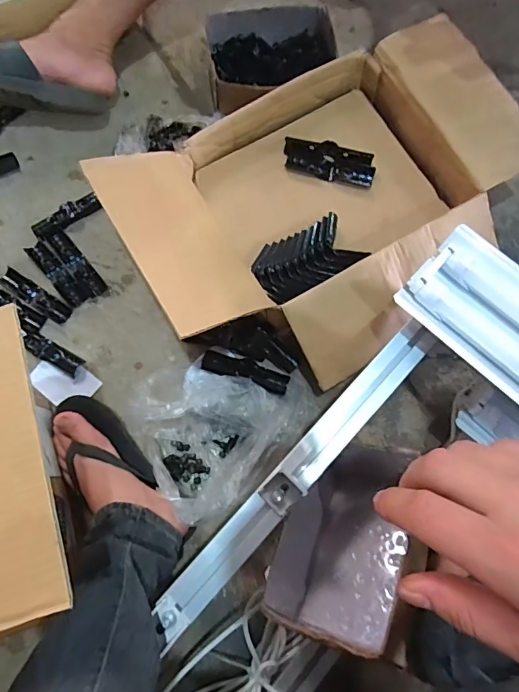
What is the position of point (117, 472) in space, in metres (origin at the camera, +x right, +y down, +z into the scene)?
(-0.181, 0.160, 0.582)

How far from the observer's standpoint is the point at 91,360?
70.0cm

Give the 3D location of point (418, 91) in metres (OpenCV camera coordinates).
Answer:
(0.222, -0.355, 0.639)

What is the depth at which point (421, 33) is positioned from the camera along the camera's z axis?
0.636 meters

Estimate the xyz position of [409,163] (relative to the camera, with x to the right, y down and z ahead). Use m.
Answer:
(0.223, -0.270, 0.679)

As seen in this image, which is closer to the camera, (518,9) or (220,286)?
(220,286)

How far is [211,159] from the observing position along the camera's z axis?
26.75 inches

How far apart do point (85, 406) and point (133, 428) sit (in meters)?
0.073

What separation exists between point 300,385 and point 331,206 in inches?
10.33

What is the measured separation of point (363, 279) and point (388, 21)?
0.610 metres

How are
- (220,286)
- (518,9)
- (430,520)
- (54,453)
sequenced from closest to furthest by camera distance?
1. (430,520)
2. (220,286)
3. (54,453)
4. (518,9)

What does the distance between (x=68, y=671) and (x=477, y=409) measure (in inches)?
19.94

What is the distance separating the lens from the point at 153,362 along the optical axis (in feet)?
2.288

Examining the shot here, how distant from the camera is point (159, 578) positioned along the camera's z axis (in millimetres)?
521

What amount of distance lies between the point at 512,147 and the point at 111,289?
2.046 ft

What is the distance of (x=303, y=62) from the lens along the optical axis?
2.506ft

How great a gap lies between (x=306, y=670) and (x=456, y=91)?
0.789 meters

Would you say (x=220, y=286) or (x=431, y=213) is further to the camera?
(x=431, y=213)

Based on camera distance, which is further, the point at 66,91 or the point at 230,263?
the point at 66,91

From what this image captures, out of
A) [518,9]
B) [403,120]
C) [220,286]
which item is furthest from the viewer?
[518,9]

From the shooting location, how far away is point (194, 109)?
2.677 feet

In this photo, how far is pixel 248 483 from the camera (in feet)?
1.932

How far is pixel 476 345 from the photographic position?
48.9 centimetres
